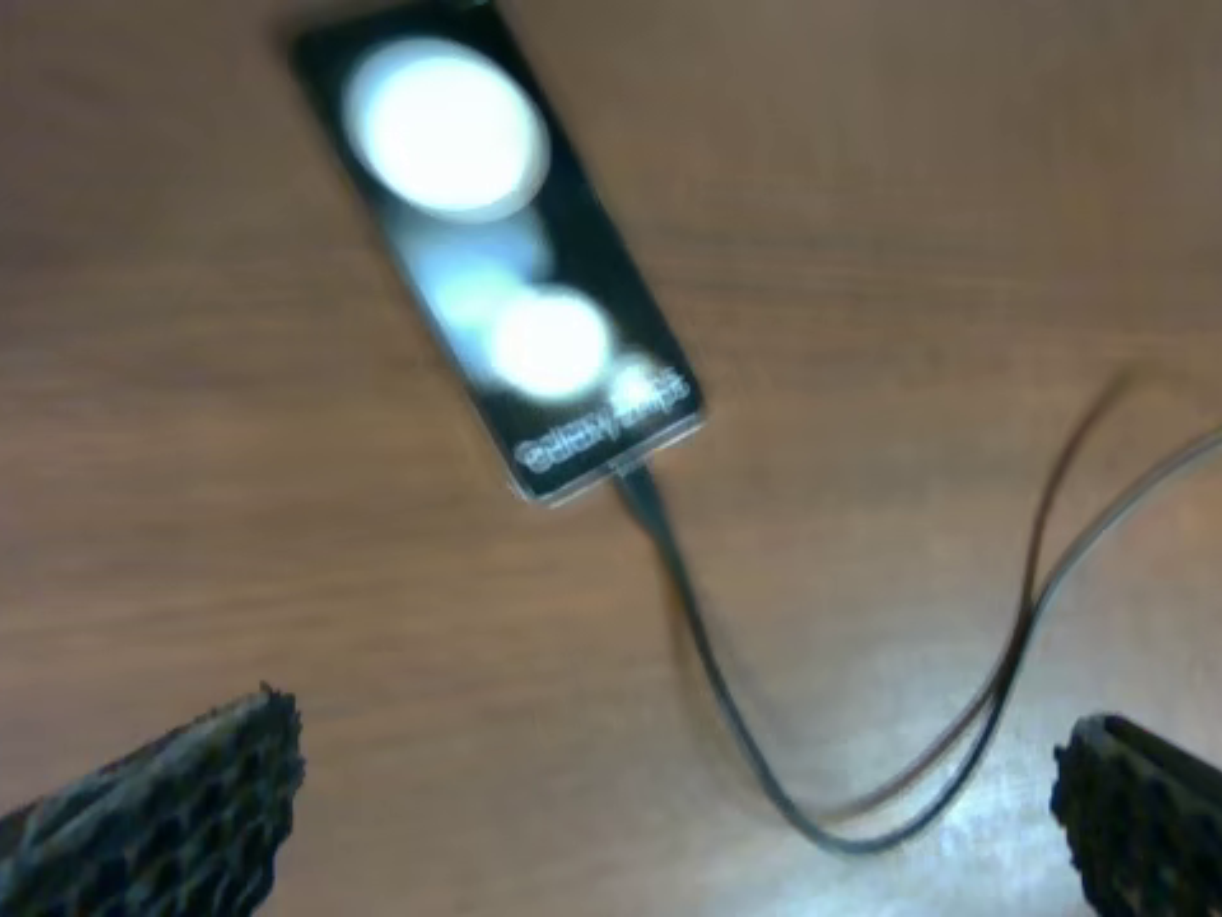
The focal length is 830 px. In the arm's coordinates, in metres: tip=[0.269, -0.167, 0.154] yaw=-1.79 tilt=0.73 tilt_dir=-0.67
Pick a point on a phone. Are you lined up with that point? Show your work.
Phone: at (436, 118)
Going straight down, the gripper lands at: (492, 667)
Gap right in the image ≈ -0.028 m
Gap up in the image ≈ 0.169 m
Image right, in the arm's axes = (cos(yaw), sin(yaw)) = (cos(-1.79), sin(-1.79)) = (-0.217, -0.976)
Image up, in the arm's axes = (-sin(yaw), cos(yaw)) = (0.976, -0.217)
Move = gap right · image right + gap up · image up = -0.028 · (-0.217, -0.976) + 0.169 · (0.976, -0.217) = (0.171, -0.009) m
Target = tip + move = (0.269, -0.167) + (0.171, -0.009) = (0.440, -0.176) m
Length of the move = √(0.171² + (-0.009)²) = 0.171 m
Lined up (within 0.02 m)? 0.171 ≥ 0.02, so no
